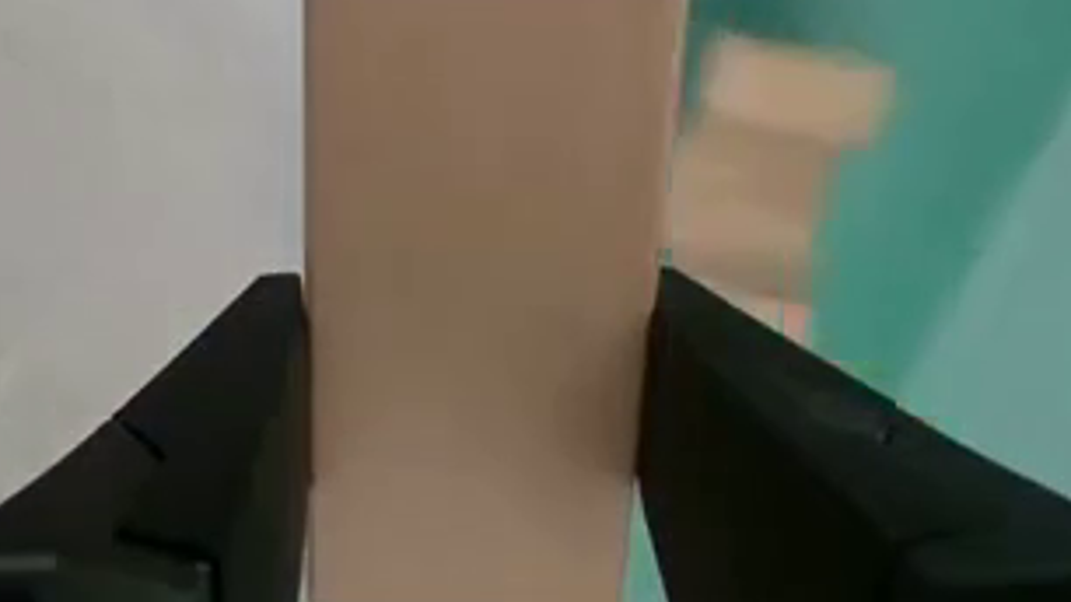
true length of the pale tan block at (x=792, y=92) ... 3 centimetres
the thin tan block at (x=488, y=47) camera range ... 9 centimetres
